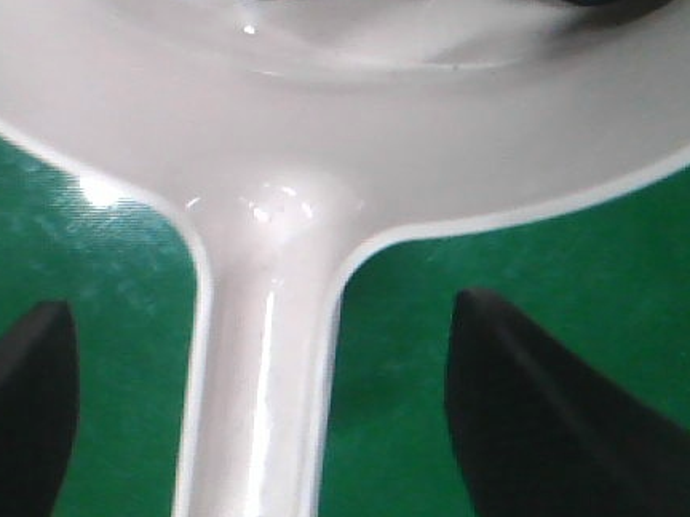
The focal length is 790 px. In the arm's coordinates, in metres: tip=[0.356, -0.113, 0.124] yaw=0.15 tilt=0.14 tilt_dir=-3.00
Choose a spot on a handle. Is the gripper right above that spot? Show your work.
Handle: at (275, 241)
Where the gripper would land: (290, 214)
Gap right in the image ≈ -0.003 m
Gap up in the image ≈ -0.006 m
Image right, in the arm's axes = (cos(yaw), sin(yaw)) = (cos(0.15), sin(0.15)) = (0.989, 0.149)
Image up, in the arm's axes = (-sin(yaw), cos(yaw)) = (-0.149, 0.989)
Move = gap right × image right + gap up × image up = -0.003 × (0.989, 0.149) + (-0.006) × (-0.149, 0.989) = (-0.002, -0.006) m
New position = tip + move = (0.356, -0.113) + (-0.002, -0.006) = (0.354, -0.119) m
Distance to move = √((-0.002)² + (-0.006)²) = 0.006 m
Lined up (within 0.02 m)? 0.006 < 0.02, so yes
